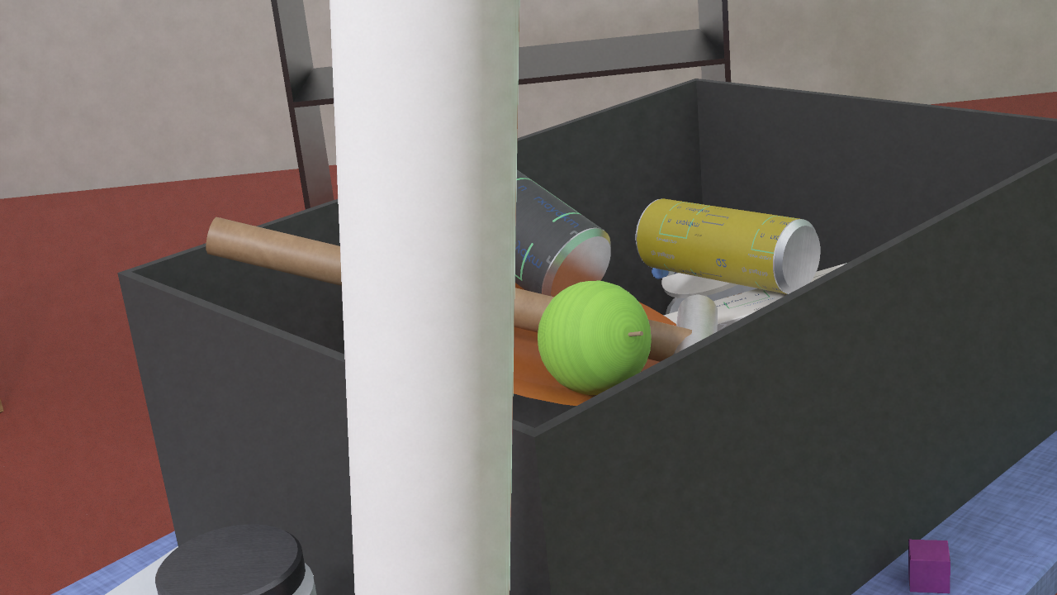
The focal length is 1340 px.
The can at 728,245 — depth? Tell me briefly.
About 37.1 in.
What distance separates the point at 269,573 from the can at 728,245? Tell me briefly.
Just about 16.4 in.
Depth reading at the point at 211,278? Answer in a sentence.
I'd estimate 36.8 in.
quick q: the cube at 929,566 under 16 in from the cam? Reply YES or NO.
NO.
